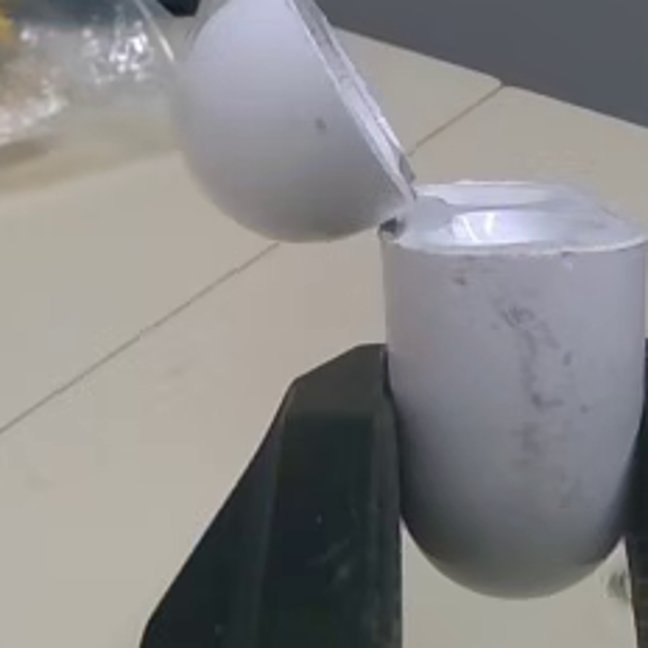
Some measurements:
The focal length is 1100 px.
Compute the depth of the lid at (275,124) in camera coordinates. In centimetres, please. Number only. 8.8
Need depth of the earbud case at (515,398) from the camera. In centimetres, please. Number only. 7.8
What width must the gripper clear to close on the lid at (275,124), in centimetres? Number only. 1.6
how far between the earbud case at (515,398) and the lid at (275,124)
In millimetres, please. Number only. 29
